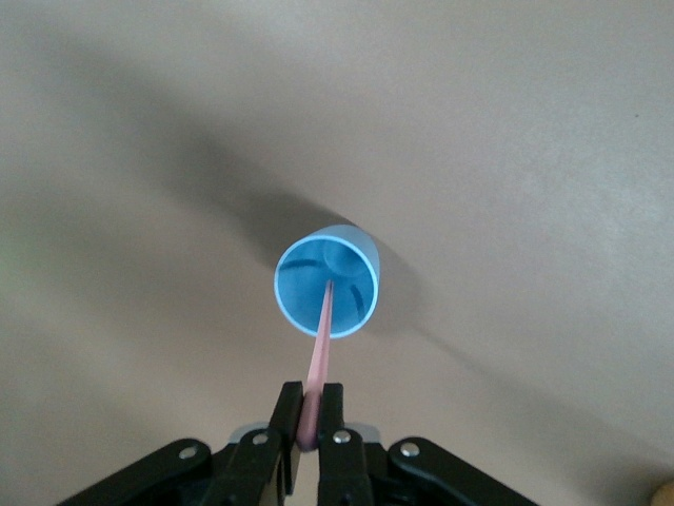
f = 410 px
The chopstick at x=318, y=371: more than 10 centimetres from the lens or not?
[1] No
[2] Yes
[2] Yes
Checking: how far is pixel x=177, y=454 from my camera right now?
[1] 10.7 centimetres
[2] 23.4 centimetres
[1] 10.7 centimetres
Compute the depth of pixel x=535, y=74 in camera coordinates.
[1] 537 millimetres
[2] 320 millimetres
[2] 320 millimetres
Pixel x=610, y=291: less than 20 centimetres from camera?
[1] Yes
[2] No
[2] No
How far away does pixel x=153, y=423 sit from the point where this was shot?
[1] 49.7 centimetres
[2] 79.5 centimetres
[1] 49.7 centimetres
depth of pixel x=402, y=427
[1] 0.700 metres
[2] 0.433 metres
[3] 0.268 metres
[2] 0.433 metres
